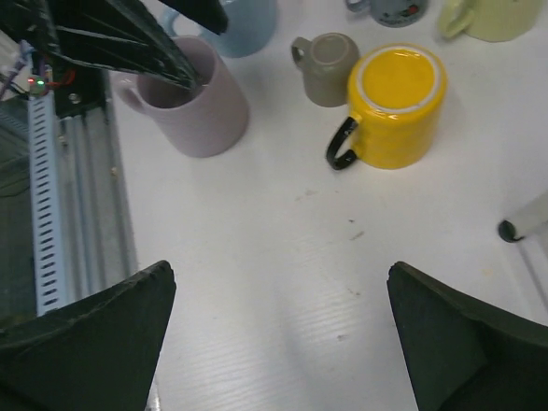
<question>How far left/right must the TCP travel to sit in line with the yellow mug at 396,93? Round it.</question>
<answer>9 cm to the right.</answer>
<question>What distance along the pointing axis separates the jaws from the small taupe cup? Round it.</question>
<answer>28 cm.</answer>
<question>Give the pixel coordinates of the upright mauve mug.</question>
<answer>195,103</answer>
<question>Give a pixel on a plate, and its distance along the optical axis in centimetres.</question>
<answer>Not in this picture.</answer>
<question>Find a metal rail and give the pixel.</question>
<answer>60,187</answer>
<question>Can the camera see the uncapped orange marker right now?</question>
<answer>No.</answer>
